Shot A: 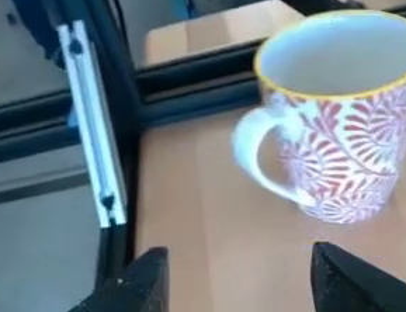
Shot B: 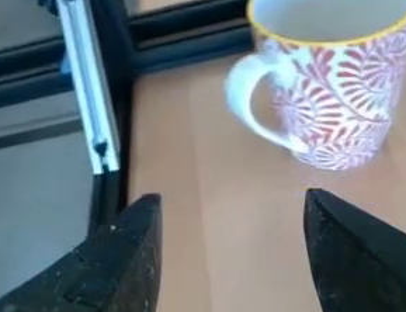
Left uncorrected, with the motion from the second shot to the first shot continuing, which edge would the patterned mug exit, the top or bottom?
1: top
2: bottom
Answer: 2: bottom
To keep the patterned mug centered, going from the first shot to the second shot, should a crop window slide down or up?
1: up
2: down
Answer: 1: up
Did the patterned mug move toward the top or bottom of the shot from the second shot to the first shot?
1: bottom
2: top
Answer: 1: bottom
